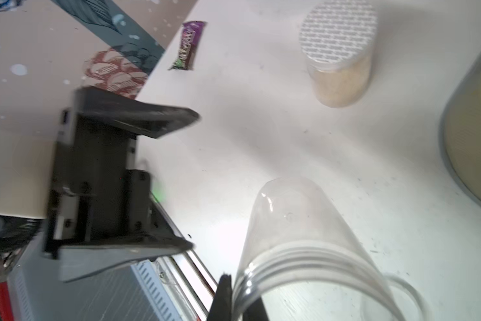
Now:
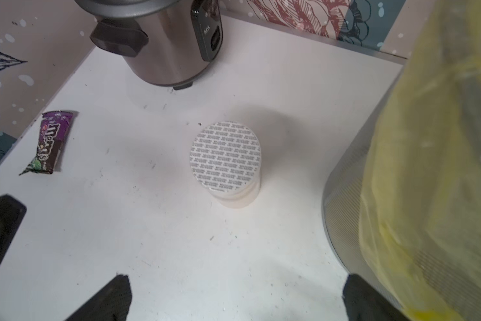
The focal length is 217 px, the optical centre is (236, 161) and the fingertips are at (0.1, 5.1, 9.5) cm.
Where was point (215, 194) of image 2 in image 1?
[319, 66]
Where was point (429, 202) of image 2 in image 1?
out of view
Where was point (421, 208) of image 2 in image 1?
out of view
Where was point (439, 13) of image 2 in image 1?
out of view
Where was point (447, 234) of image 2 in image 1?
out of view
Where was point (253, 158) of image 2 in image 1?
[367, 30]
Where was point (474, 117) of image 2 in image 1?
out of view
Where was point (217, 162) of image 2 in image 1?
[326, 35]
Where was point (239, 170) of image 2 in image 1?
[348, 42]
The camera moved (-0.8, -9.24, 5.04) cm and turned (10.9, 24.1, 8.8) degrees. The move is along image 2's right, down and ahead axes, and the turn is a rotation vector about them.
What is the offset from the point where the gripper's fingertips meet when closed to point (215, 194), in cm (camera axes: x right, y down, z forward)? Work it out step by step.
Match in image 1: (319, 66)
Lens distortion: small, but non-square pixels can throw off triangulation
Depth by eye ≈ 25.7 cm
Right of the camera ≈ -2.5 cm
Down from the camera ≈ 3.6 cm
Offset = (right, down, depth) - fingertips = (-2.5, 3.6, 25.7) - (0.1, 5.1, 9.5) = (-2.6, -1.5, 16.2) cm
If I closed now, would that point be between the fingertips? no
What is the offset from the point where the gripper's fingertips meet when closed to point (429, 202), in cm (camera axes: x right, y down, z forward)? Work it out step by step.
Match in image 1: out of view, so can't triangulate
Depth by eye ≈ 10.3 cm
Right of the camera ≈ 9.1 cm
Down from the camera ≈ 1.8 cm
Offset = (right, down, depth) - fingertips = (9.1, 1.8, 10.3) - (0.1, 5.1, 9.5) = (9.0, -3.3, 0.8) cm
If I closed now, would that point be between the fingertips? no
